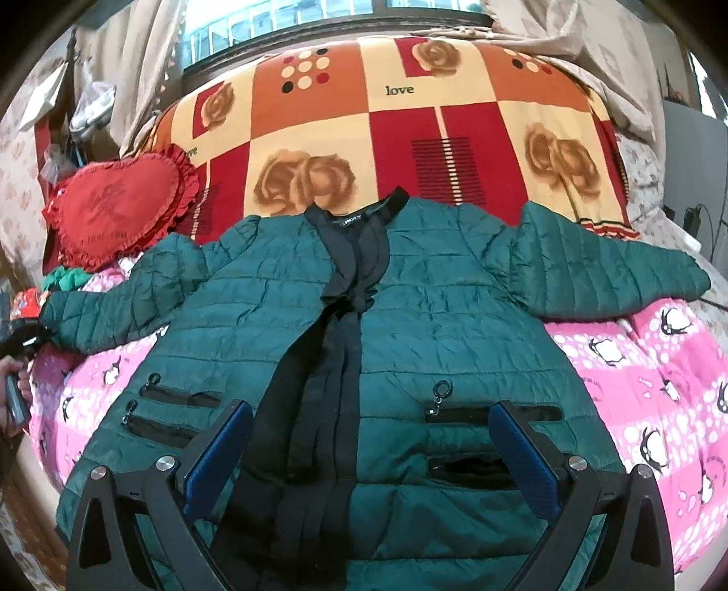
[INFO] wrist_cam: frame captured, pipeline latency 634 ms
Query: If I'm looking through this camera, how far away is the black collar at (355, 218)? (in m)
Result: 0.429 metres or so.
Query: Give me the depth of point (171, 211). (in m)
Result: About 0.512 metres from the camera.
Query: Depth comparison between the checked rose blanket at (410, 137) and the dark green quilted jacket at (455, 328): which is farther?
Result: The checked rose blanket sits farther back.
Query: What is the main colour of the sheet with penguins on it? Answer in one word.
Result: Pink
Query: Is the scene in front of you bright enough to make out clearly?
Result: Yes, the scene is well lit and easy to make out.
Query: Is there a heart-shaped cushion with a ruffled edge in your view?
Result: Yes, a heart-shaped cushion with a ruffled edge is on the left.
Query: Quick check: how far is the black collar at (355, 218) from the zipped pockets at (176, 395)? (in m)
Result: Approximately 0.357 metres.
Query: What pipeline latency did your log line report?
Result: The log line reported a pipeline latency of 634 ms.
